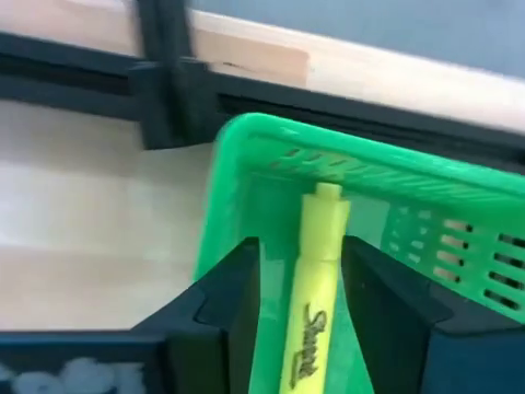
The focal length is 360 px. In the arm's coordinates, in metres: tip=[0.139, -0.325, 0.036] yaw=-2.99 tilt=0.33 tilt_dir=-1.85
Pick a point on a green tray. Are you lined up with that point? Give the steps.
Green tray: pixel (253, 187)
Going straight down, the gripper lands at: (298, 246)
Gap right in the image ≈ -0.013 m
Gap up in the image ≈ 0.019 m
Image right, in the arm's axes = (cos(yaw), sin(yaw)) = (cos(-2.99), sin(-2.99)) = (-0.989, -0.151)
Image up, in the arm's axes = (-sin(yaw), cos(yaw)) = (0.151, -0.989)
Move = gap right × image right + gap up × image up = -0.013 × (-0.989, -0.151) + 0.019 × (0.151, -0.989) = (0.016, -0.017) m
Goal = tip + move = (0.139, -0.325) + (0.016, -0.017) = (0.155, -0.342) m
Distance to move = √(0.016² + (-0.017)²) = 0.023 m
Lined up (within 0.02 m)? 0.023 ≥ 0.02, so no
